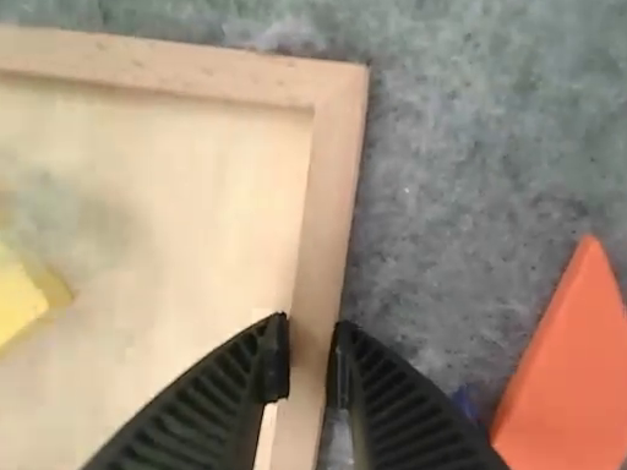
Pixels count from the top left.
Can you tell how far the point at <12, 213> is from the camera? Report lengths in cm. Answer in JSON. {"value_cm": 13.1}
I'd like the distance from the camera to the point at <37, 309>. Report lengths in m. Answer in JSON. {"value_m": 0.125}
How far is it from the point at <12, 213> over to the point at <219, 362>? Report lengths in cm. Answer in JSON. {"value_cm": 6.5}
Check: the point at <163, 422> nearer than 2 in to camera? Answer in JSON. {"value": false}
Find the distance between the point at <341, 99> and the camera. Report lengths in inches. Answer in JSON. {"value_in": 4.4}
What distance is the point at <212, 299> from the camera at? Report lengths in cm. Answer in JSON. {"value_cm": 12.6}
